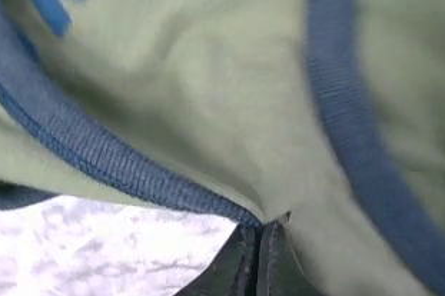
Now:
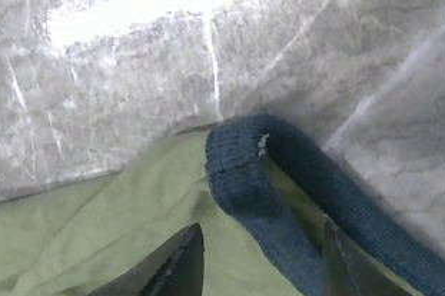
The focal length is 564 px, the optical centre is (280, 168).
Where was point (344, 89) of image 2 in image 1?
out of view
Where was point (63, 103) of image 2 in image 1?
out of view
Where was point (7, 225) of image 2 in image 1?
out of view
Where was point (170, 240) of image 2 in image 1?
on the gripper
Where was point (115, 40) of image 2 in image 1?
out of view
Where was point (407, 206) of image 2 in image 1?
out of view
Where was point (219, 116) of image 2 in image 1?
out of view
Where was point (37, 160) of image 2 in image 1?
out of view
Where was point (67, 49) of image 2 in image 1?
out of view
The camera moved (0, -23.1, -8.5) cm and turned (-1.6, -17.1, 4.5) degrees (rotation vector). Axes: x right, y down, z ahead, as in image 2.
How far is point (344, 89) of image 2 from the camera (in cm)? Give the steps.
In image 1: out of view, so can't triangulate
Depth ~ 16.9 cm
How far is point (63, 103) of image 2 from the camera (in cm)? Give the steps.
In image 1: out of view, so can't triangulate
Depth ~ 19.5 cm
